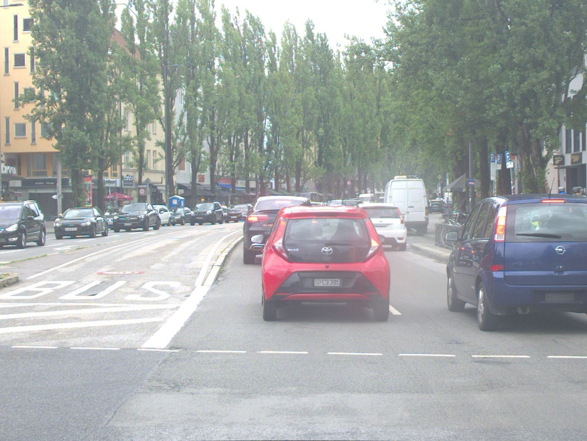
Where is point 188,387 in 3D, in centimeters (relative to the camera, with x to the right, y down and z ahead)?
(-86, 136, 1032)

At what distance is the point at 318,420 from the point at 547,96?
1598 inches

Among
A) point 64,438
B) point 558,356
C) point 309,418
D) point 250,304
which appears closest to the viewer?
point 64,438

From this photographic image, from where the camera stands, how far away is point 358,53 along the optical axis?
51890mm

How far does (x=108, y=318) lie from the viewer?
16431 millimetres

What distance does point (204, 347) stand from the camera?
1338 centimetres

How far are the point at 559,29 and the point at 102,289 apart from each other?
97.7 feet

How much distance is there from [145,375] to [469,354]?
3412 millimetres

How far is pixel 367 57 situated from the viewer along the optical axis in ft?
173

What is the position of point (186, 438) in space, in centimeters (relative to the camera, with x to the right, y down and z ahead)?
(-69, 140, 812)

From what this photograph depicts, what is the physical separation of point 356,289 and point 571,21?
33.9 m

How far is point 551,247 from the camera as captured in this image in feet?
45.6

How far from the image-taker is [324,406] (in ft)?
31.1

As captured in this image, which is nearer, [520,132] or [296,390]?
[296,390]

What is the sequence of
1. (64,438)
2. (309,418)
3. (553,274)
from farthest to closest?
(553,274), (309,418), (64,438)

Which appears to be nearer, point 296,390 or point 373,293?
point 296,390

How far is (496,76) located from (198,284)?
31.9 meters

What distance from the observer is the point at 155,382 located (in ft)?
34.9

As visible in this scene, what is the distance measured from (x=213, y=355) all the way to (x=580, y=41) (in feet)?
121

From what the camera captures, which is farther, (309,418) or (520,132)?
(520,132)

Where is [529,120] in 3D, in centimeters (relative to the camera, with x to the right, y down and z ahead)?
(940, -396, 5006)

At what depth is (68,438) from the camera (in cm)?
816

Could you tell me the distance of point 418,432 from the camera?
8.42 meters
